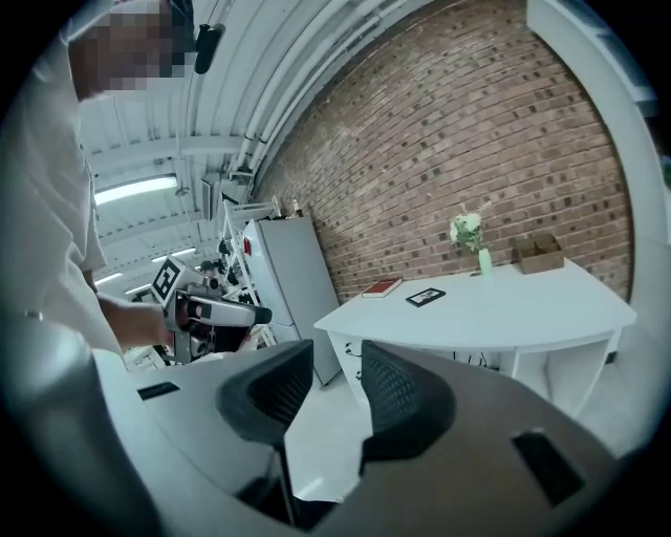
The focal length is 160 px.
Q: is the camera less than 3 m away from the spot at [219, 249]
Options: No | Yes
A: Yes
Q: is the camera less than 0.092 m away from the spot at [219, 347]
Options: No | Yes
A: No
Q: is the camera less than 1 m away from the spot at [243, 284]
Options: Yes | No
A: No
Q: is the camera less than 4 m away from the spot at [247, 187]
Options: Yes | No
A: Yes
